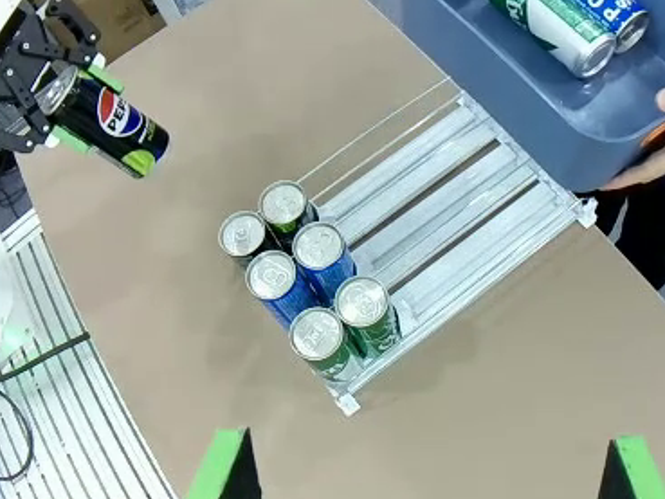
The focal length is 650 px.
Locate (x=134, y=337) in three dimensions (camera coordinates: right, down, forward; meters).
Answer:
(-0.256, 0.111, 0.804)

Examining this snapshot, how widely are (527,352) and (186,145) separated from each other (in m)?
0.544

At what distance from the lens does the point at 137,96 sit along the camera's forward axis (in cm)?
96.4

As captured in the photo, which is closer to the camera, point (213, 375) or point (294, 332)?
point (294, 332)

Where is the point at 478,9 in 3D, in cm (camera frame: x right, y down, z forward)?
(14.8, -25.4, 64.0)

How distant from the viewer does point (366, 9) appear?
94.8 cm

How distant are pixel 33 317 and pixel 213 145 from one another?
436 millimetres

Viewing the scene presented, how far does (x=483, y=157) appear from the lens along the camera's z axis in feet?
2.645

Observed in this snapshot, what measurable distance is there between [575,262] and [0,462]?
90.6 centimetres

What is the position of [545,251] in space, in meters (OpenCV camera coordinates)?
(0.251, 0.002, 0.739)

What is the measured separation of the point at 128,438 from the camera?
88.7 centimetres

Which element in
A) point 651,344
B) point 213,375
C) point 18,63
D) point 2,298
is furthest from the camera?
point 2,298

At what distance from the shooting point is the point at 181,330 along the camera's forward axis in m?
0.794

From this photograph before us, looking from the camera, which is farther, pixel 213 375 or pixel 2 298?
pixel 2 298

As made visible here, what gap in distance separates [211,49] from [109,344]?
0.472 metres

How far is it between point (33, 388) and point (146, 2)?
1.493 metres

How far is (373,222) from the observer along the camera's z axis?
2.608 ft

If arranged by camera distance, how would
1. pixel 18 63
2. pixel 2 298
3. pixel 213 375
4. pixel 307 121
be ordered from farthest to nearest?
pixel 2 298
pixel 307 121
pixel 213 375
pixel 18 63

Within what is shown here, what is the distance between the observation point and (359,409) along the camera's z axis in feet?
2.333

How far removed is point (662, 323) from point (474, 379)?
9.08 inches

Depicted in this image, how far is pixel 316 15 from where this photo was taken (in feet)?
3.150

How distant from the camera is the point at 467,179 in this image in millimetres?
794
